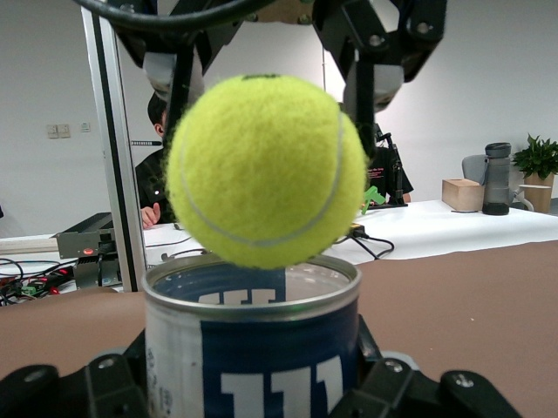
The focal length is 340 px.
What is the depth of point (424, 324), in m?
0.469
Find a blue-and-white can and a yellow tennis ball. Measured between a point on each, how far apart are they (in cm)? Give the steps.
Blue-and-white can: pixel (254, 349), depth ≈ 9.5 cm
Yellow tennis ball: pixel (266, 170), depth ≈ 8.2 cm
Offset across the image ≈ 4.9 cm
Depth offset = 9.5 − 8.2 = 1.3 cm
Distance = √(offset across the image² + depth offset²) = √(4.9² + 1.3²) = 5.1 cm
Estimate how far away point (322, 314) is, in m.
0.102
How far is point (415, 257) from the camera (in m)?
0.765
